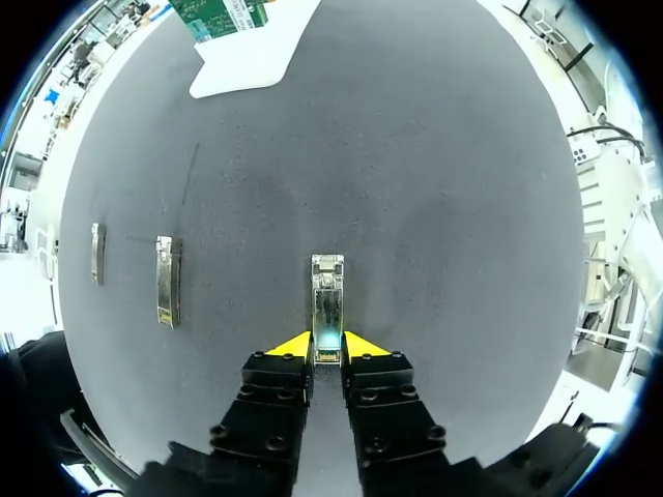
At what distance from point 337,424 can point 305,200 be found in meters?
0.132

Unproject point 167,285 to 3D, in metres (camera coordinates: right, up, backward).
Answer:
(-0.102, -0.020, -0.104)

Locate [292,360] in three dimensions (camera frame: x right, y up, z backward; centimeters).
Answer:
(-1.7, -4.5, -8.2)

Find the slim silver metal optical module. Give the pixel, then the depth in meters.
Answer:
(328, 300), 0.104 meters

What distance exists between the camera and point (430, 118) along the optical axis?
0.108m

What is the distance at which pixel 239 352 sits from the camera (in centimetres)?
10.7

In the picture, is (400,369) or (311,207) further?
(311,207)

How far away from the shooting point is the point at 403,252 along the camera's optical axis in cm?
10.6

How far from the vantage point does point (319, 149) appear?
0.360ft

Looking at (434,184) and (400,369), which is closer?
(400,369)

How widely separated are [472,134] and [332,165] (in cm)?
9.8

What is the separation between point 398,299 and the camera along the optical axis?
10.5cm

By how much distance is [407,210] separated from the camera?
0.106 m

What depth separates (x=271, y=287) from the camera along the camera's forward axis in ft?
0.353

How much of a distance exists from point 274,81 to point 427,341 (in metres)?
0.187

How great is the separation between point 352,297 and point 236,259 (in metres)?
0.064

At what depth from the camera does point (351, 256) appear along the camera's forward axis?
0.107 m
